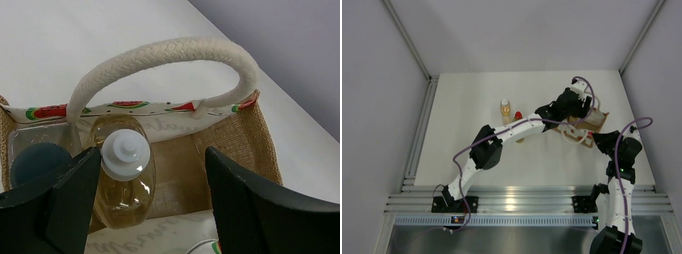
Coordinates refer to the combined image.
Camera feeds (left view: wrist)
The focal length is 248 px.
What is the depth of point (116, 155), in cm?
14.4
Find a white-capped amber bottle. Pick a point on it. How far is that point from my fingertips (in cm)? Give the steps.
Where the fingertips would meet: at (150, 152), depth ≈ 14.9 cm
White-capped amber bottle: at (126, 196), depth ≈ 17.0 cm
Forward = object depth - fingertip depth = 17.0 - 14.9 = 2.1 cm
Right of the fingertips ≈ -1.6 cm
Down from the fingertips ≈ 3.3 cm
Total distance = √(forward² + right² + down²) = √(2.1² + (-1.6)² + 3.3²) = 4.2 cm
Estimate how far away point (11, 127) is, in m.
0.176
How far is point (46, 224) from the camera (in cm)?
7.8
